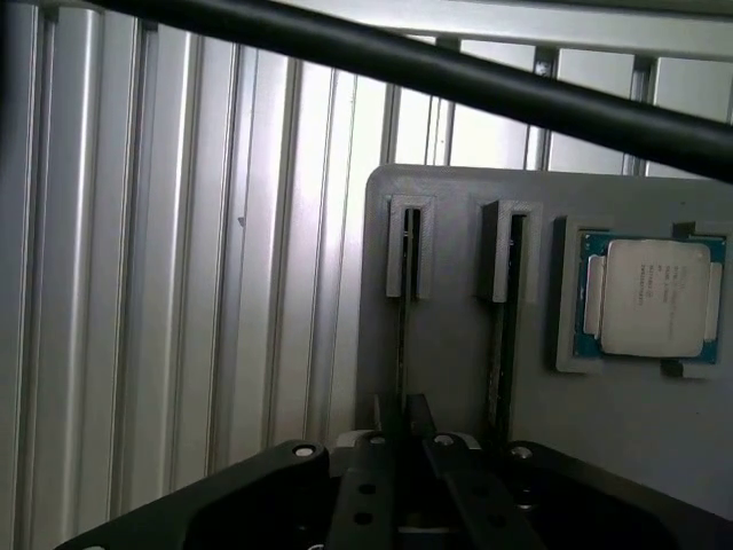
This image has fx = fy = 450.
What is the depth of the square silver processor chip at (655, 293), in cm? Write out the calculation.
Actual size ≈ 4.2 cm
Edges: (650, 357), (660, 241)
Size in the image = √((660 - 650)² + (357 - 241)²) = 116 px
Depth = focal length × actual size / size in the image = 450 × 4.2 / 116 = 16.3 cm
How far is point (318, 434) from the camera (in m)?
0.187
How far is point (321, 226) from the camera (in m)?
0.183
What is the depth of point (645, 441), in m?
0.177
